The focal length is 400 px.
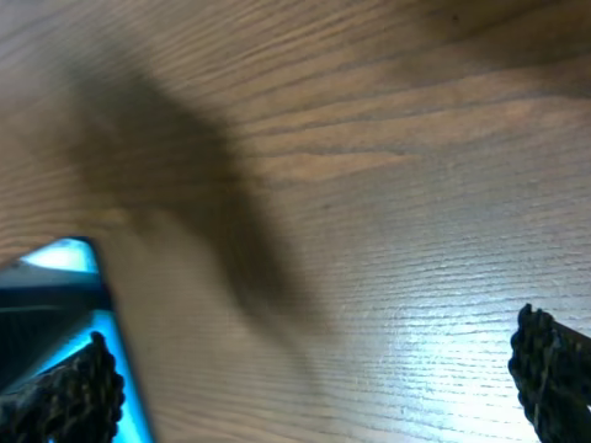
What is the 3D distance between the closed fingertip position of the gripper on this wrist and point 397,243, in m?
0.144

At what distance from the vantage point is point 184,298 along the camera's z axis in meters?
0.319

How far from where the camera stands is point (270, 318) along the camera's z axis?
0.278m

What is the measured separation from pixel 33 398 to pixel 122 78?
0.307 m

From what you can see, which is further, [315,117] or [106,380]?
[315,117]

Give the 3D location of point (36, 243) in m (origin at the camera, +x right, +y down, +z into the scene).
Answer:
(-0.274, 0.023, 0.424)

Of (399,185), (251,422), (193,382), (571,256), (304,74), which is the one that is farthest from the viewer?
(193,382)

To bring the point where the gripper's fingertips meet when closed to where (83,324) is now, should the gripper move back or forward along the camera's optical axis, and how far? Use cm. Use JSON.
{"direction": "forward", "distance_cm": 8.5}

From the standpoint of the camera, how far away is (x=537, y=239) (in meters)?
0.190

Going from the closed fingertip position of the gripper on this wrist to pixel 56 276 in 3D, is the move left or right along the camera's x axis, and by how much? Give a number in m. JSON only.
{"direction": "left", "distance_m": 0.113}

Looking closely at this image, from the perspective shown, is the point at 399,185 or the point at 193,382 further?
the point at 193,382

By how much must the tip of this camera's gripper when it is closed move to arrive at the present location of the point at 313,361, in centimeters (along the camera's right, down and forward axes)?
(1.1, 5.8, 16.9)

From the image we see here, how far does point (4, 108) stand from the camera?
0.422m

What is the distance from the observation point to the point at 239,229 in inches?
11.09

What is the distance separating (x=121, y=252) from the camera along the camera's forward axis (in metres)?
0.352

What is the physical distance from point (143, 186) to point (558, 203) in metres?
0.286

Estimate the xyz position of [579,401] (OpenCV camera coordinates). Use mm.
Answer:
(53, 34, 73)

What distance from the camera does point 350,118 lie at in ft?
0.755

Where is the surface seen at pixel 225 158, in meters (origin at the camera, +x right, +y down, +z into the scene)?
(-0.048, -0.044, 0.279)

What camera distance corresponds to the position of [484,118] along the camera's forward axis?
0.638ft

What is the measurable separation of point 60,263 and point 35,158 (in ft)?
0.912

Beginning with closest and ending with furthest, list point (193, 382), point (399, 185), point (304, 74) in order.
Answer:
point (399, 185) < point (304, 74) < point (193, 382)

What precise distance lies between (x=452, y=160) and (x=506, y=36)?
0.204ft

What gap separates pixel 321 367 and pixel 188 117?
0.652 feet

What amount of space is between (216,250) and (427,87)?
0.590 feet

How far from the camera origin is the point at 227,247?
0.290 metres
